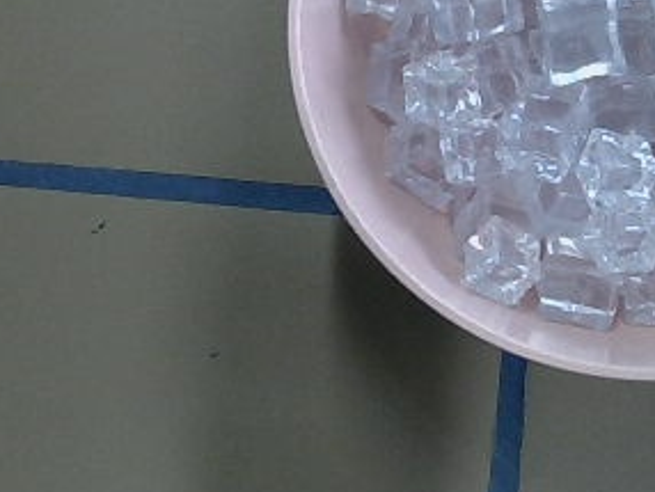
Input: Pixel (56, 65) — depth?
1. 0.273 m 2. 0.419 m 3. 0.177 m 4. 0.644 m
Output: 2. 0.419 m
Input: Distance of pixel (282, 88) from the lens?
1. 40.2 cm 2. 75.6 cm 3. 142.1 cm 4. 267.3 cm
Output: 1. 40.2 cm
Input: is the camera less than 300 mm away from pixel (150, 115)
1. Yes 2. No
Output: 2. No
